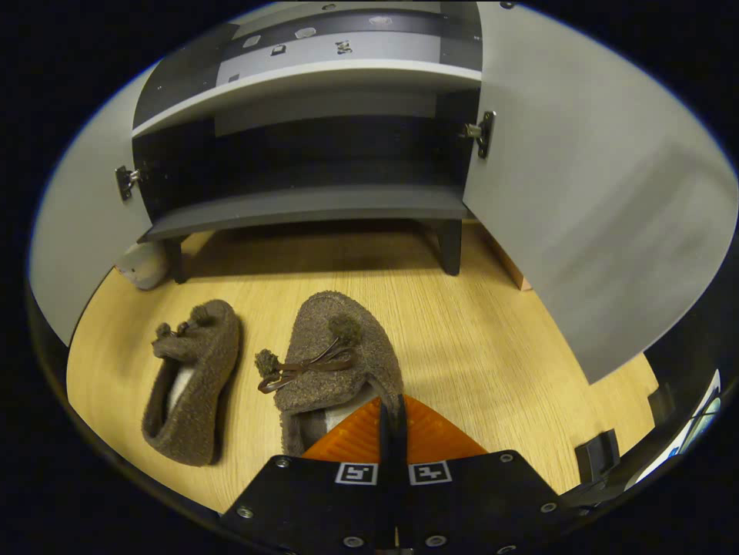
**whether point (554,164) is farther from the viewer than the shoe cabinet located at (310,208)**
No.

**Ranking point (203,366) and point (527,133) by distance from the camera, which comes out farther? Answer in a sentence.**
Between point (203,366) and point (527,133), the object deeper in the scene is point (203,366).

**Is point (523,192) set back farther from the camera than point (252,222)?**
No.

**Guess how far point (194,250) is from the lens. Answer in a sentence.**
Point (194,250) appears at a camera distance of 410 mm.

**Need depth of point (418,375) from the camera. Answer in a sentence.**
The distance between the lens and point (418,375) is 229 mm.

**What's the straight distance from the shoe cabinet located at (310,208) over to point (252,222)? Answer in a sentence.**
Point (252,222) lies at a distance from the shoe cabinet located at (310,208) of about 82 mm.

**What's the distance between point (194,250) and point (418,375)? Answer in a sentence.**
A string stretched from point (194,250) to point (418,375) would measure 483 mm.

